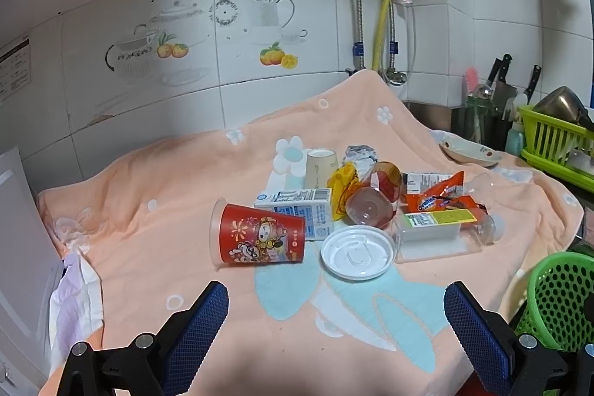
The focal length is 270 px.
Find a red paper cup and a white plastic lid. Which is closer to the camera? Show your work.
Red paper cup: pixel (260, 239), depth ≈ 30.9 cm
White plastic lid: pixel (358, 253), depth ≈ 35.7 cm
Compare the depths: 30.9 < 35.7
Answer: red paper cup
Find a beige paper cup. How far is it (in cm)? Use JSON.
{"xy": [320, 167], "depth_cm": 46.6}
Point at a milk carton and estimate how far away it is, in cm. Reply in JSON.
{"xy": [301, 208], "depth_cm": 36.2}
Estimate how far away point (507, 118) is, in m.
0.710
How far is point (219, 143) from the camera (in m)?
0.494
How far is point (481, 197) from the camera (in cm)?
47.4
